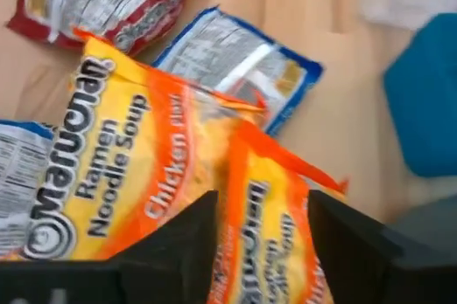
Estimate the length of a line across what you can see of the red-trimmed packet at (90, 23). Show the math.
Physical size ≈ 12.9 cm
Opposite edges: (8, 23), (174, 23)
Size in pixels = 174 − 8 = 166 px
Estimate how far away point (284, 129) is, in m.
0.24
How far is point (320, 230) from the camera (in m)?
0.09
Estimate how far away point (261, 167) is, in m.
0.16
